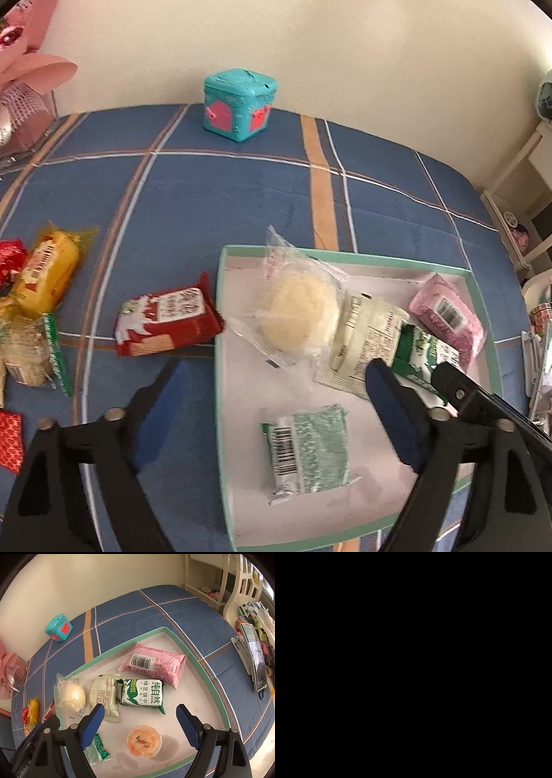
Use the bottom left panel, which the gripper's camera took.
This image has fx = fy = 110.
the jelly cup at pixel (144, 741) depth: 0.119 meters
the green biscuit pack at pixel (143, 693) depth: 0.156 meters
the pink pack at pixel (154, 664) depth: 0.159 meters
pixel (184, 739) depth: 0.140 meters
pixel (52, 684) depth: 0.235 meters
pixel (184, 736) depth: 0.142 meters
